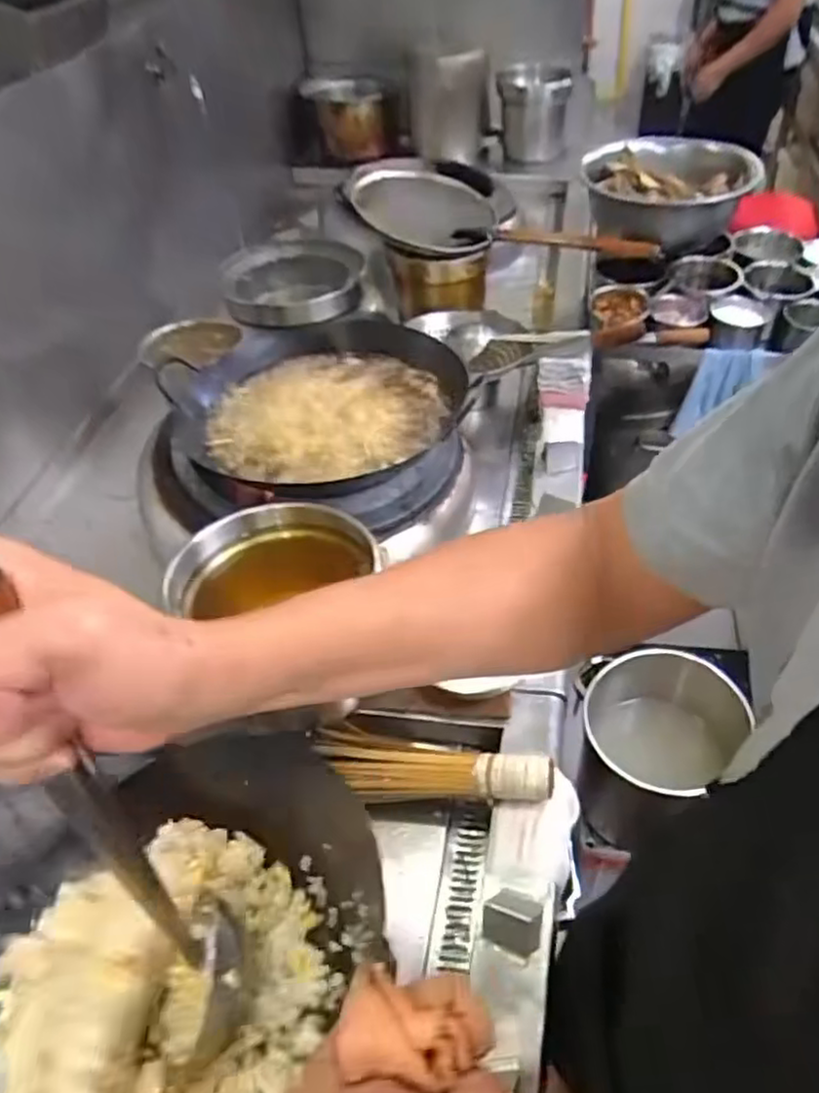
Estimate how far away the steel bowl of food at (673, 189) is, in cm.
136.1
